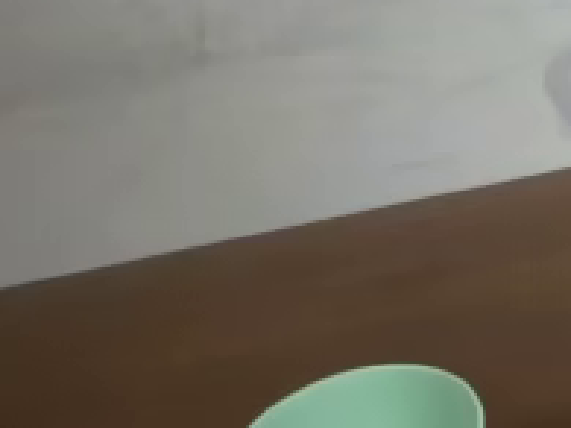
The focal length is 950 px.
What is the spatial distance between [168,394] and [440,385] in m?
0.243

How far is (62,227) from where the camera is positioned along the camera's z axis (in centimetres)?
68.6

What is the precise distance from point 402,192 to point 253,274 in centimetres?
11.3

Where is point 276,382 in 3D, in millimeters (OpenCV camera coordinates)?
(-3, 85, 483)

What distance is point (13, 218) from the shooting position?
688 millimetres

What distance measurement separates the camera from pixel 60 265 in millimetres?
698

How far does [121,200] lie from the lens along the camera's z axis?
671mm

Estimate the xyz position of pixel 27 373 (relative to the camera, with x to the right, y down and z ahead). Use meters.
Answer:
(-0.143, 0.092, 0.577)

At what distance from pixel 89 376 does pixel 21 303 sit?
0.473ft

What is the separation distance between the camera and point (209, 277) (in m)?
0.624

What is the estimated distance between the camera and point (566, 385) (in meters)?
0.403

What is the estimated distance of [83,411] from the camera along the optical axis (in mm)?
517

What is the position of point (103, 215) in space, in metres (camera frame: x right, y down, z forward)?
(-0.117, 0.003, 0.677)

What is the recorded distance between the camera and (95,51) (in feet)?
2.079

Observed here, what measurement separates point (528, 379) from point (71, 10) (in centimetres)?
36.9

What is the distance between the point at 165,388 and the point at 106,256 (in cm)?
19.5

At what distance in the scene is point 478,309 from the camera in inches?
19.07

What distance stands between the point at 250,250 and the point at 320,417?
337 millimetres
